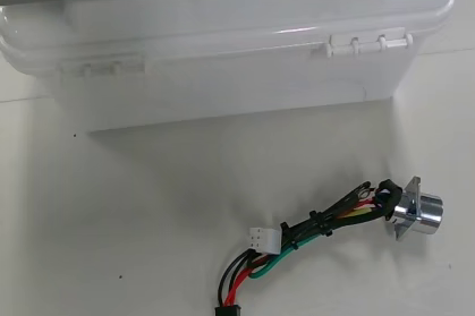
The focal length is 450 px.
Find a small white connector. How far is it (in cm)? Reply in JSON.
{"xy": [260, 239], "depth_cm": 26.4}
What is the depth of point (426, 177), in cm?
32.0
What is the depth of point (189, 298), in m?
0.281
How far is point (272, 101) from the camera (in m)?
0.319
